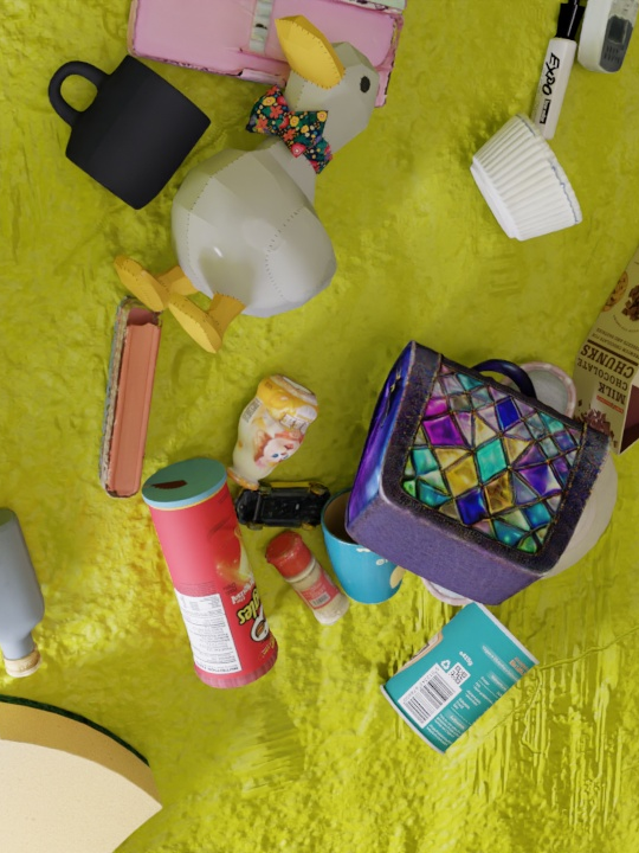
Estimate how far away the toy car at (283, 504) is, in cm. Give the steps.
Opposite edges: (234, 501), (328, 500)
Physical span ≈ 9.4 cm
Apparent span = sqrt((328 - 234)^2 + (501 - 500)^2) = 94 px
Focal length ≈ 1090 px
Distance = focal length * physical span / apparent span = 1090 * 9.4 / 94 = 109.0 cm
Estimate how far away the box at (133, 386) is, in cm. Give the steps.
Opposite edges: (140, 303), (115, 497)
Physical span ≈ 17.7 cm
Apparent span = sqrt((140 - 115)^2 + (497 - 303)^2) = 196 px
Distance = focal length * physical span / apparent span = 1090 * 17.7 / 196 = 98.4 cm
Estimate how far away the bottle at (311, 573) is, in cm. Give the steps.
Opposite edges: (273, 537), (341, 618)
Physical span ≈ 10.9 cm
Apparent span = sqrt((341 - 273)^2 + (618 - 537)^2) = 106 px
Distance = focal length * physical span / apparent span = 1090 * 10.9 / 106 = 112.1 cm
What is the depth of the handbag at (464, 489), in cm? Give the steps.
Opposite edges: (369, 432), (603, 532)
Physical span ≈ 23.9 cm
Apparent span = sqrt((603 - 369)^2 + (532 - 432)^2) = 254 px
Distance = focal length * physical span / apparent span = 1090 * 23.9 / 254 = 102.6 cm
